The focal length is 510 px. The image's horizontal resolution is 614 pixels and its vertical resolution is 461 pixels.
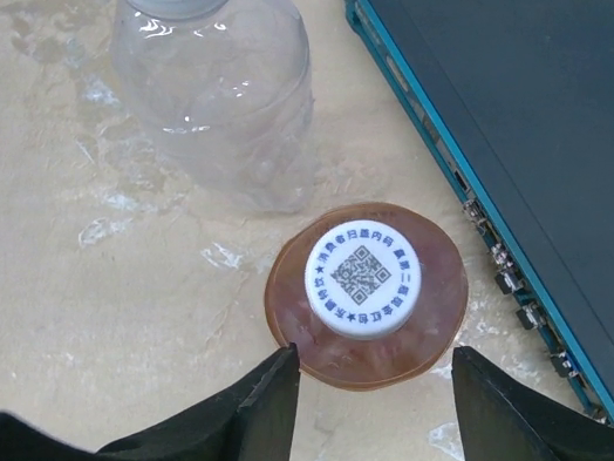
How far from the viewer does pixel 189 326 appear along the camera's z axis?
311 mm

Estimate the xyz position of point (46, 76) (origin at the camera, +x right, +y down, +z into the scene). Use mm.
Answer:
(-162, -97, 349)

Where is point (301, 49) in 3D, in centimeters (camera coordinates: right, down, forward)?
(-0.1, -5.8, 16.6)

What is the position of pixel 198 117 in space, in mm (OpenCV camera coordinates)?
(-34, -36, 171)

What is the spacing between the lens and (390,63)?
293mm

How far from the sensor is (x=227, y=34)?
145mm

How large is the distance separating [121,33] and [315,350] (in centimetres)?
11.0

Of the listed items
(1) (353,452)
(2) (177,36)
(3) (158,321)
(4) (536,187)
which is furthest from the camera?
(3) (158,321)

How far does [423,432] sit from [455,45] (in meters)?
0.222

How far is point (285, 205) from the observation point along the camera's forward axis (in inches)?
11.57

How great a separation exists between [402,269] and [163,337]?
214 mm

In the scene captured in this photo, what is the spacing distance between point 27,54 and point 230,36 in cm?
26.4

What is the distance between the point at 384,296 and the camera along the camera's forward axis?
0.437ft

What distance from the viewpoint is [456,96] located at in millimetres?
274

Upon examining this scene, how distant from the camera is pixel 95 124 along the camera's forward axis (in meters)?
0.339

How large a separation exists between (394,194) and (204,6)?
0.198 m

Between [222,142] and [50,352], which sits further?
[50,352]

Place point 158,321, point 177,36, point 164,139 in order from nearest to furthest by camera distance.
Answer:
1. point 177,36
2. point 164,139
3. point 158,321

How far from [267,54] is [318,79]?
181mm

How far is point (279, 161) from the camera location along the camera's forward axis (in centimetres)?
23.1

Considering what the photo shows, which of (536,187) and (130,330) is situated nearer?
(536,187)

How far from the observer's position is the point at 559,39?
27.4 centimetres

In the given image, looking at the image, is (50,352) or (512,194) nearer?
(512,194)
